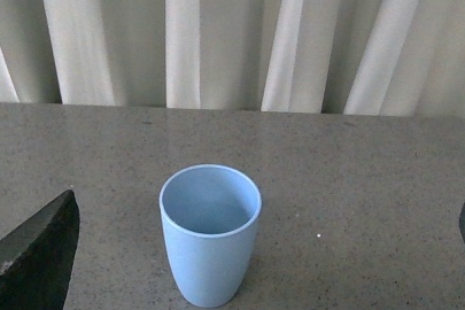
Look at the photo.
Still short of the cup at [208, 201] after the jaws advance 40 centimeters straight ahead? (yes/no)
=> no
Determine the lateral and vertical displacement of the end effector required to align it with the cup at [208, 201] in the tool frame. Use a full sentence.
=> In the end effector's frame, pointing the fingers straight at the cup at [208, 201] calls for a shift of 2 centimeters to the left and 20 centimeters down.
